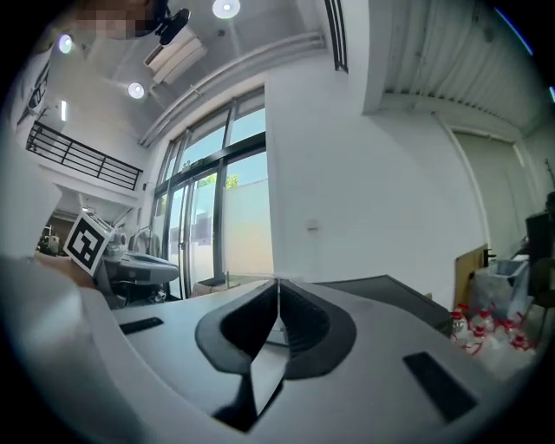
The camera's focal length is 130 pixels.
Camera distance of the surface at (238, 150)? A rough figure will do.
1977 millimetres.
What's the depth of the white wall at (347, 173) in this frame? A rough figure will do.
1103 millimetres.
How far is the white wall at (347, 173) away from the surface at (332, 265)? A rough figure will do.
841 millimetres.
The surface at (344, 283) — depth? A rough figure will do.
626 millimetres.
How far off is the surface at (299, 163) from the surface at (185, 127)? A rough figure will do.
4438 millimetres.
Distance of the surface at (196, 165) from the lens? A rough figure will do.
2326 millimetres.
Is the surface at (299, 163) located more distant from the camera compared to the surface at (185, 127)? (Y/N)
N.
